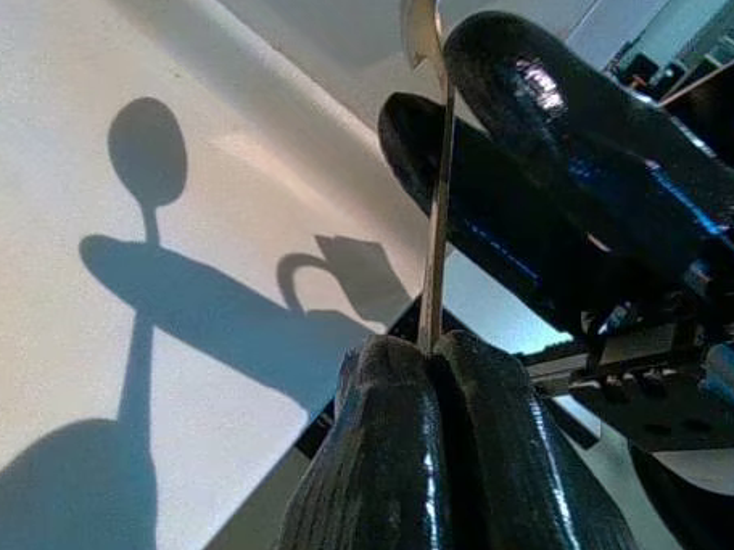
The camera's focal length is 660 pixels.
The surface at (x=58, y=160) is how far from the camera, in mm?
216 mm

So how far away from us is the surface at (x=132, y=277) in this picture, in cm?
19.5 cm

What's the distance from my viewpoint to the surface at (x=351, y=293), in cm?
26.0 cm

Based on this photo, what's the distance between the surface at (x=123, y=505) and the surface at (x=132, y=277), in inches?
3.0 in

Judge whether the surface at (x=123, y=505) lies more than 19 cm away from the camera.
no

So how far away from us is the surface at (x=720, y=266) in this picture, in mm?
109 mm

